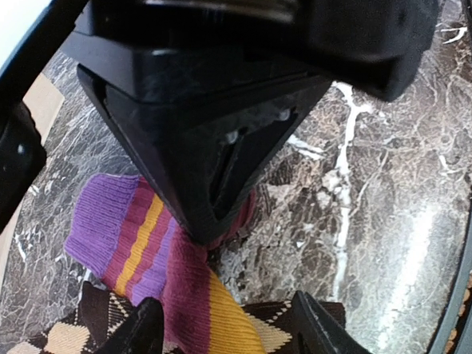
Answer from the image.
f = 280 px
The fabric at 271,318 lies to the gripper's right.
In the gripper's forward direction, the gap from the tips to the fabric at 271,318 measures 2.2 cm.
